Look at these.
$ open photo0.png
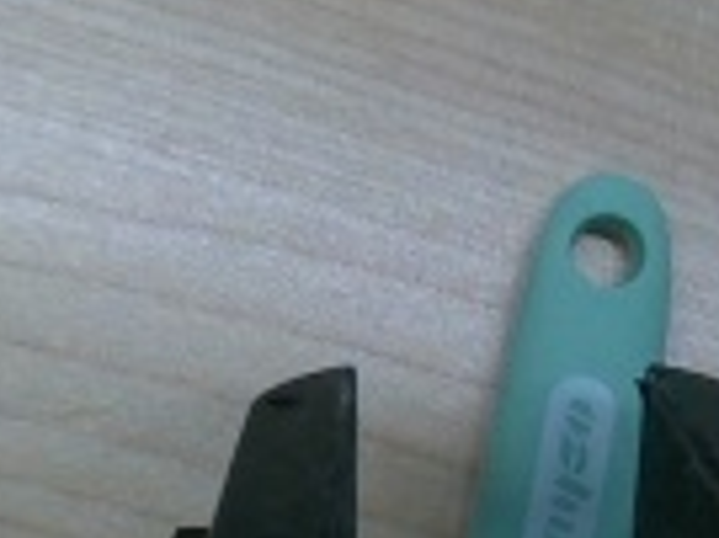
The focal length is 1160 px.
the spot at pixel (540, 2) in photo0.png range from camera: 0.134m.
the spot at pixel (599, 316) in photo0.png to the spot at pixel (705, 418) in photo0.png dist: 0.036m.
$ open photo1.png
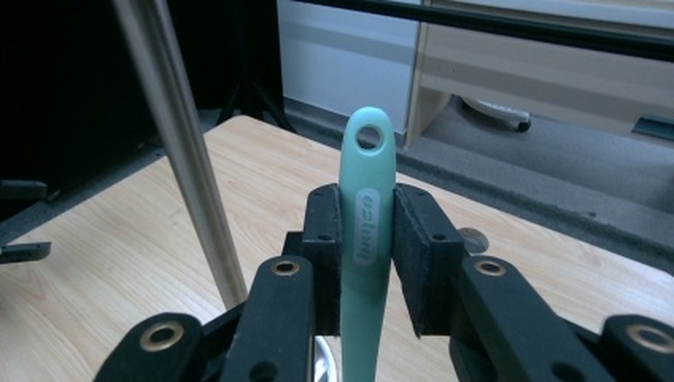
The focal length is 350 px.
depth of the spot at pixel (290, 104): 1.931m.
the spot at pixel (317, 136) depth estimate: 1.787m.
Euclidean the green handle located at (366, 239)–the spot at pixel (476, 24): 1.024m.
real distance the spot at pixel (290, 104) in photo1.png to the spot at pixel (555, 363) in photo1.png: 1.971m.
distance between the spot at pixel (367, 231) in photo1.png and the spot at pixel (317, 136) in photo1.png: 1.714m.
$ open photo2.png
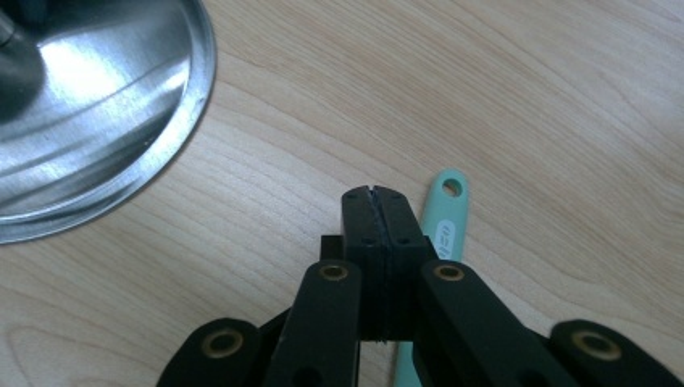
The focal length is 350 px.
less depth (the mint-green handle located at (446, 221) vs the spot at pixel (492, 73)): The mint-green handle located at (446, 221).
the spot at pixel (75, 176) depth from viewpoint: 0.131m.
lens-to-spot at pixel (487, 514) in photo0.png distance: 0.121m.
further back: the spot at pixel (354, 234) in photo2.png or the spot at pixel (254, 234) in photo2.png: The spot at pixel (254, 234) in photo2.png.
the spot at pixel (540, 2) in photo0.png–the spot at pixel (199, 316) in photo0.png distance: 0.052m.
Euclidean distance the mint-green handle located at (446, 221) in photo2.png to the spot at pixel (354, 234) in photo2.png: 0.062m.
